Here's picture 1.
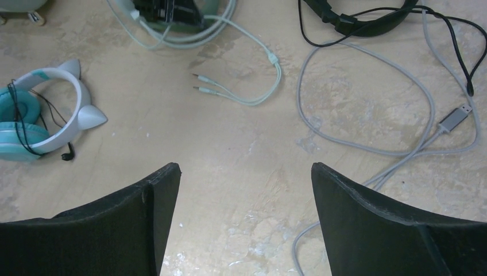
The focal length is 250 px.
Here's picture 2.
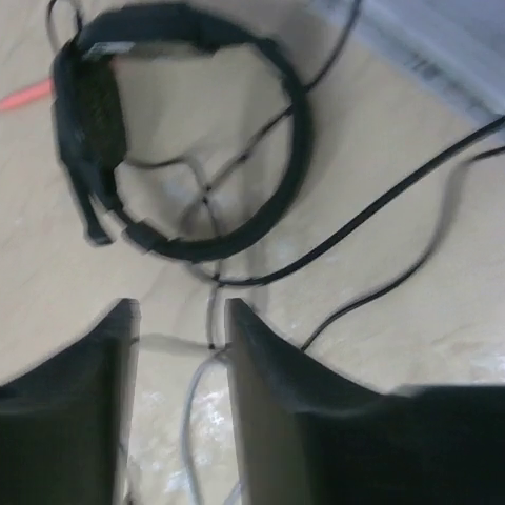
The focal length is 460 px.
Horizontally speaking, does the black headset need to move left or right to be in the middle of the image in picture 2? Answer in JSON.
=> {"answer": "right"}
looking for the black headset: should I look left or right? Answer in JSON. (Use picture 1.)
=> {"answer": "right"}
